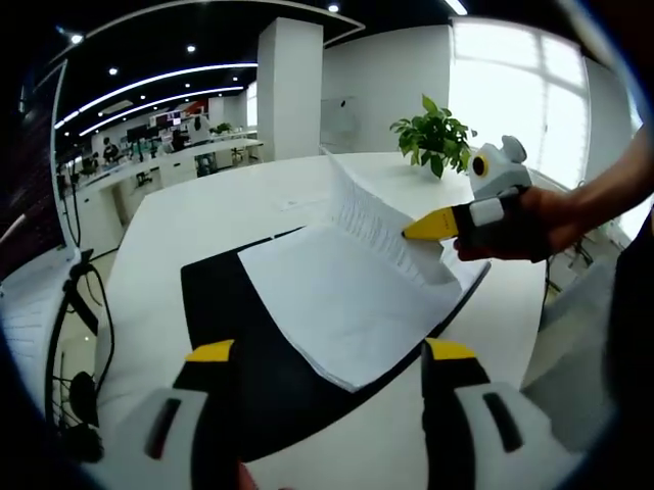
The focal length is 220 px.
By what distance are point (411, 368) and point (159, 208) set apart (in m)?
0.793

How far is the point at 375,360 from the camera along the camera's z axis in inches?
7.82

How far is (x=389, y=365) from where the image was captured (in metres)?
0.192

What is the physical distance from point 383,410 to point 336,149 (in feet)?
12.179

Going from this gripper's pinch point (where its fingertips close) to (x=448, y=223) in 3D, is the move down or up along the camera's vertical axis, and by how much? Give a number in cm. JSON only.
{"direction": "up", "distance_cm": 7.8}

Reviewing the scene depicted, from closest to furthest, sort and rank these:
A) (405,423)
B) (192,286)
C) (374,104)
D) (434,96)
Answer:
(405,423) < (192,286) < (434,96) < (374,104)

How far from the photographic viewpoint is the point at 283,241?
387 millimetres

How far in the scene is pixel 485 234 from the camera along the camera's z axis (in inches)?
6.63

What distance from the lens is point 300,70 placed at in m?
2.150

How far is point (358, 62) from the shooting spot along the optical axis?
241.3 cm

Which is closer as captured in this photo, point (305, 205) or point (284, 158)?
point (305, 205)

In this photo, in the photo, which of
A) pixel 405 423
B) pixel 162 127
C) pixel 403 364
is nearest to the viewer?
pixel 405 423

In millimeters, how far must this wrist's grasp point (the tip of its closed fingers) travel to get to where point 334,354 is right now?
107

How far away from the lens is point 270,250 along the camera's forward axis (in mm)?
365

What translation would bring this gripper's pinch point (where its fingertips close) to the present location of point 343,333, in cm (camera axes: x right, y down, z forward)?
(1.2, 4.1, 11.3)

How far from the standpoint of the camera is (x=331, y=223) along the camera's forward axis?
0.440 meters

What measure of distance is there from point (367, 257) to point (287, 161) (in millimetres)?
863

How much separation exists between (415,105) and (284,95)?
1.669m

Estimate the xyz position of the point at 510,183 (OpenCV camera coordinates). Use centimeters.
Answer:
(19.6, -6.7, 16.5)

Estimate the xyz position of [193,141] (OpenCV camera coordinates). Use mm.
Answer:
(-2674, -2043, 3253)

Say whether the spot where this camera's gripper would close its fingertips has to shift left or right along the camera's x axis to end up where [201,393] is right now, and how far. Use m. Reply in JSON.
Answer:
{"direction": "left", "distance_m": 0.049}

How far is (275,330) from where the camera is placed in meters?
0.233

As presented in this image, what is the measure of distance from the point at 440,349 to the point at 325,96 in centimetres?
403.2

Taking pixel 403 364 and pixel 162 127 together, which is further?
pixel 162 127

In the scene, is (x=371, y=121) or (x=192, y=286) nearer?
(x=192, y=286)

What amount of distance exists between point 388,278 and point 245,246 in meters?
0.257

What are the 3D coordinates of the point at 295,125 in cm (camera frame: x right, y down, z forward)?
(-46.1, -163.1, 257.6)
